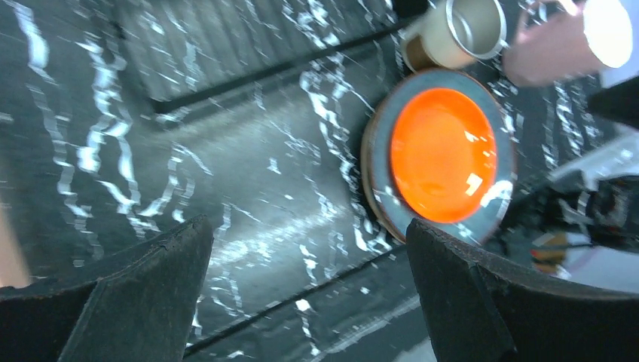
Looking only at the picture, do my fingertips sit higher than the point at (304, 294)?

Yes.

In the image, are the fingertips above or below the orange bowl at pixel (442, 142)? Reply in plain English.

The fingertips appear below the orange bowl at pixel (442, 142) in the image.

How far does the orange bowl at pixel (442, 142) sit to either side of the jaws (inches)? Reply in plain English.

Seen from the wrist camera, the orange bowl at pixel (442, 142) is offset from the fingertips by 6.1 inches to the right.

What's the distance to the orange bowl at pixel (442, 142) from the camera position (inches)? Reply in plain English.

The camera is separated from the orange bowl at pixel (442, 142) by 15.2 inches.

